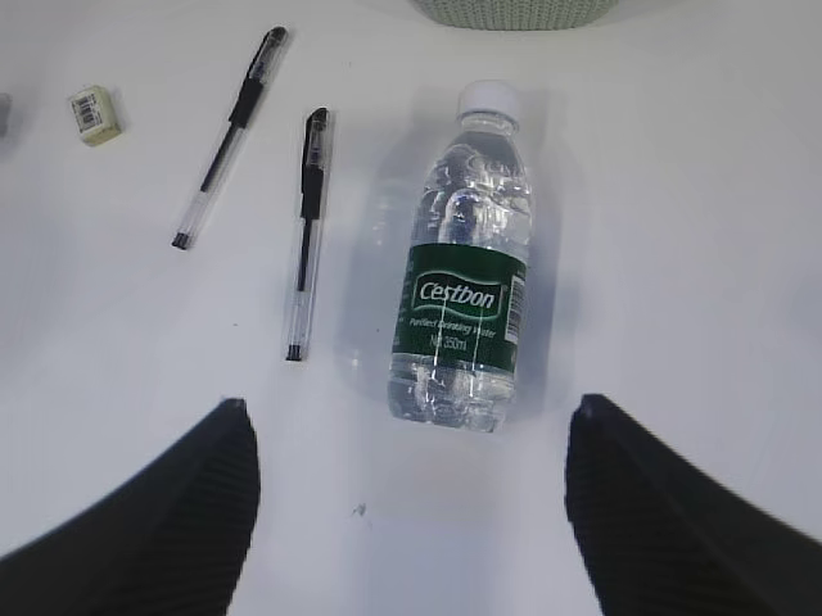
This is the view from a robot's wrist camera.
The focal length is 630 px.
The real width of the bottle at (464,289) is roughly 2.2 inches.
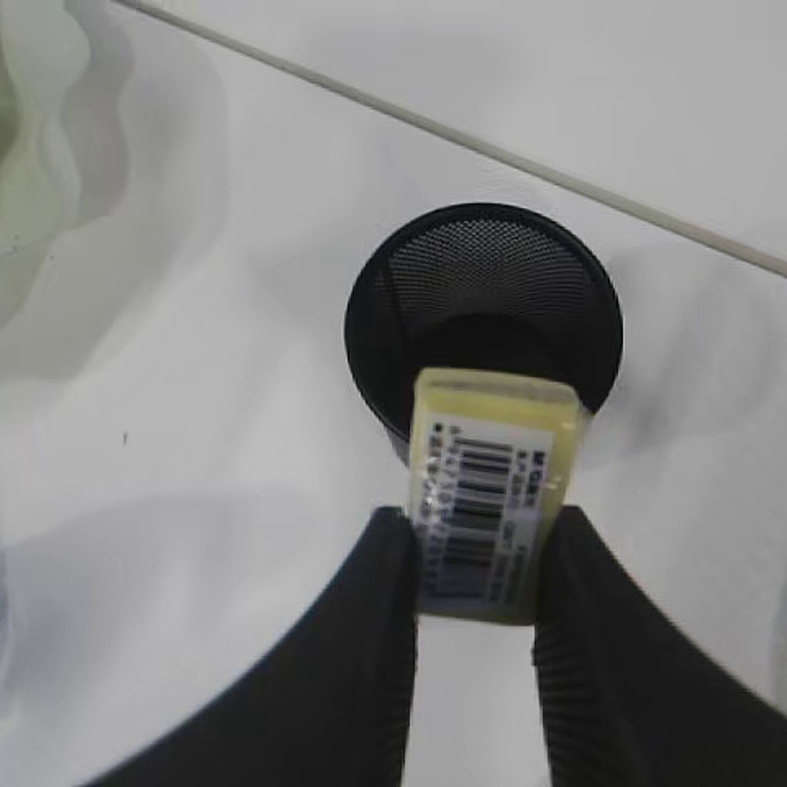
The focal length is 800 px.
The real width of the small yellowish eraser at (497,435) is roughly 0.8 inches.
